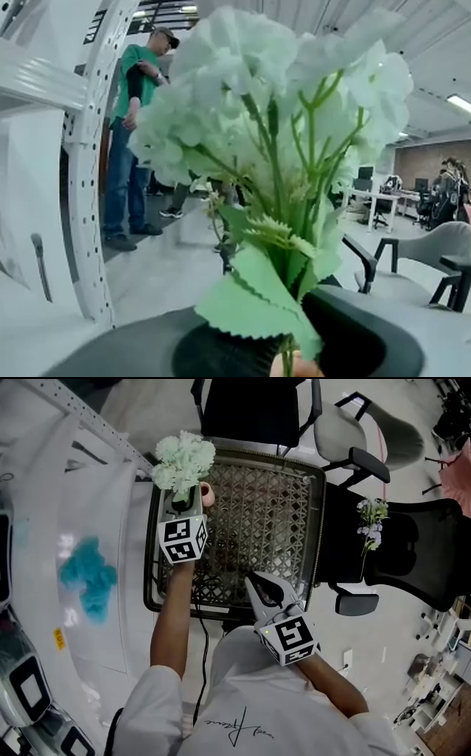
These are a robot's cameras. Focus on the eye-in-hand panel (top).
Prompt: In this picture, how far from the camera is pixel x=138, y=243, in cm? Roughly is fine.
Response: 145 cm.

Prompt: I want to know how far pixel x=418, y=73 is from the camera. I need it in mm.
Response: 1937 mm.

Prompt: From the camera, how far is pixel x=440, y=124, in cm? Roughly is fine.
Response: 302 cm.

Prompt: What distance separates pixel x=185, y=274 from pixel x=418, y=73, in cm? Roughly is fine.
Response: 423 cm.

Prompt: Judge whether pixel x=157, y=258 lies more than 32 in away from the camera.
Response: Yes.

